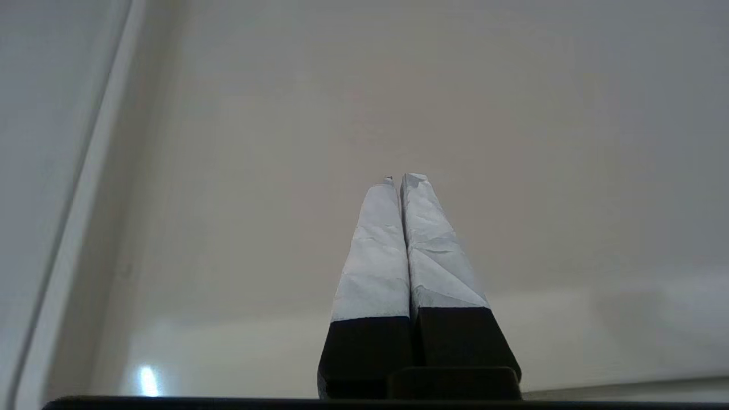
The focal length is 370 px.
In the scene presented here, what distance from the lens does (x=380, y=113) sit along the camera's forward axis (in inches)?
10.42
